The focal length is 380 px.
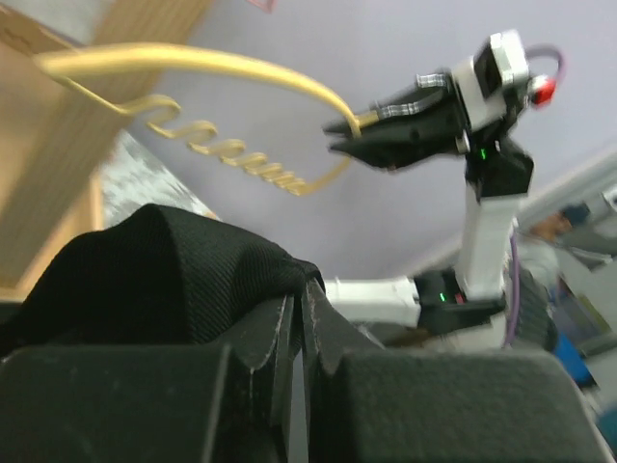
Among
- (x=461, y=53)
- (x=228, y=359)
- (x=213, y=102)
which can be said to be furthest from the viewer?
(x=213, y=102)

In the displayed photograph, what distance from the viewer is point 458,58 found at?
2.246 feet

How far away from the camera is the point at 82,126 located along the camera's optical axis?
27.9 centimetres

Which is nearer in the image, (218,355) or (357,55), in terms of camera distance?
(218,355)

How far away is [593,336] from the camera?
6.963 ft

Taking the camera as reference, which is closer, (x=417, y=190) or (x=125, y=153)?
(x=125, y=153)

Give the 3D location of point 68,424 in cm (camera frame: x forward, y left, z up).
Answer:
(3.0, 1.9, -1.5)

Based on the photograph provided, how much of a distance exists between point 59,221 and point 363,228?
0.640 metres

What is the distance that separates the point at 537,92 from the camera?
1.043 feet

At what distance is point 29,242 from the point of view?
0.354m

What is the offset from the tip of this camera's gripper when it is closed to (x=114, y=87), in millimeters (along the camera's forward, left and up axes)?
(112, 129, 121)

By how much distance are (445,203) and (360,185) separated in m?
0.187

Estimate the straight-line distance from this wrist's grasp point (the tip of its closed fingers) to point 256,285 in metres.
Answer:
0.037

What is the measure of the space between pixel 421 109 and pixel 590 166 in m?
0.595

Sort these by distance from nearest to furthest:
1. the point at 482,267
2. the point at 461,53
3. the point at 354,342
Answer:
the point at 354,342 → the point at 482,267 → the point at 461,53

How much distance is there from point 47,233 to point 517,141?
0.799 metres

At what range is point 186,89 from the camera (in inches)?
30.41

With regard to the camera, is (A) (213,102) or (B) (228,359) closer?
(B) (228,359)

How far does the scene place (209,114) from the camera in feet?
2.593

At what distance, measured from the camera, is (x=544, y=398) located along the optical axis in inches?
1.22

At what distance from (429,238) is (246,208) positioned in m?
0.426

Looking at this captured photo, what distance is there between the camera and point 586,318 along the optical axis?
6.937 feet

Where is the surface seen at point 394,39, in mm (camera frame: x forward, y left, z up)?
(681, -170, 356)

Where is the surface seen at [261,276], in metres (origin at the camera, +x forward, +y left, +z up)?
(0.116, 0.012, -0.013)

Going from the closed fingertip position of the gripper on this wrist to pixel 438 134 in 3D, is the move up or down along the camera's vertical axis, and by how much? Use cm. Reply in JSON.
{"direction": "up", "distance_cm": 11.1}

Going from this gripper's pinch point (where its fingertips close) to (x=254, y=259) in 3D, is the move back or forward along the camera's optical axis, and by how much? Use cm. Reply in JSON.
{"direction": "back", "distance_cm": 3.2}

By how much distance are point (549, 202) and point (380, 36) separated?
483 millimetres
